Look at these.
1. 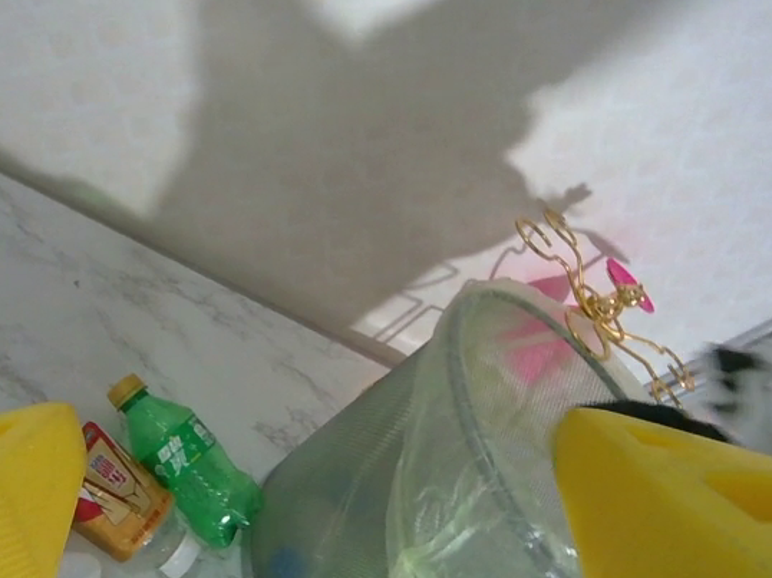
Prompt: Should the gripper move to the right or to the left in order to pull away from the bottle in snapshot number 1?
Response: right

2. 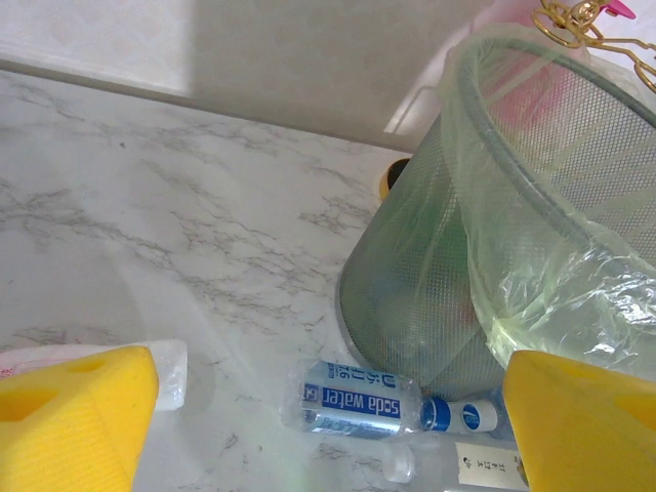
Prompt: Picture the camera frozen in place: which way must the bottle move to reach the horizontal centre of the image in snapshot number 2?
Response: left

